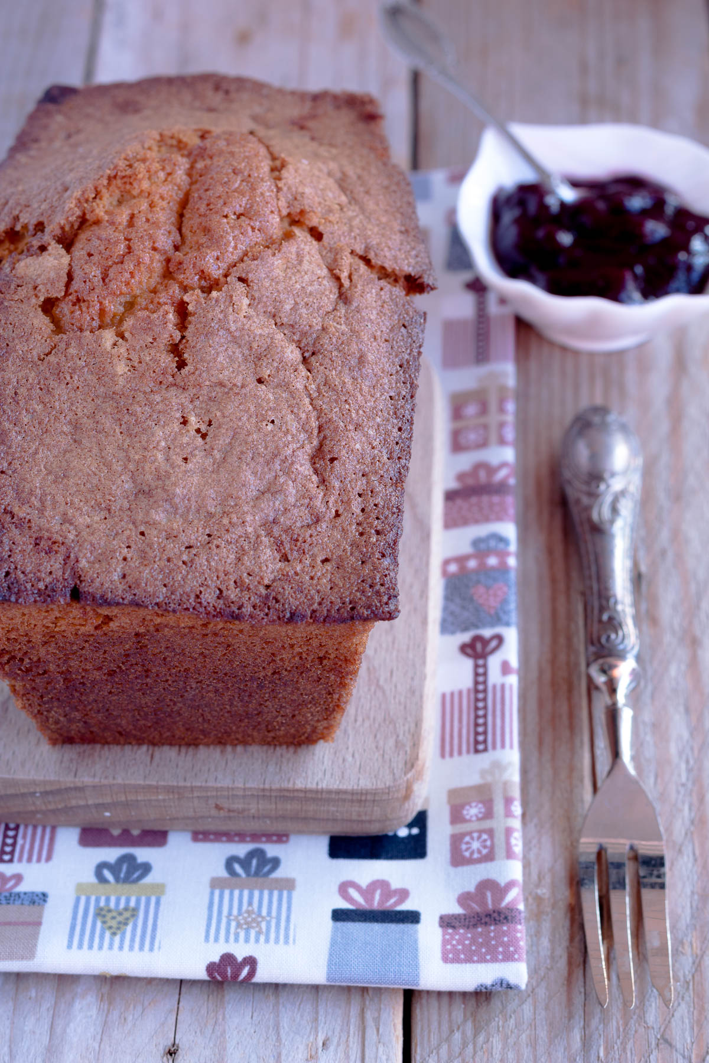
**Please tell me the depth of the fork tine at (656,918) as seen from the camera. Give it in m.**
~0.369 meters

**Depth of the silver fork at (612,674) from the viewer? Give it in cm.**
~40.1 centimeters

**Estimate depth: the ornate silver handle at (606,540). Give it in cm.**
~42.0 centimeters

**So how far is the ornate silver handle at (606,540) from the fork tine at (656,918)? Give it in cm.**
~10.6 centimeters

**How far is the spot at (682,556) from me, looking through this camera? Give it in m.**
~0.437 meters

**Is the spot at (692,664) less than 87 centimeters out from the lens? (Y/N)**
Y

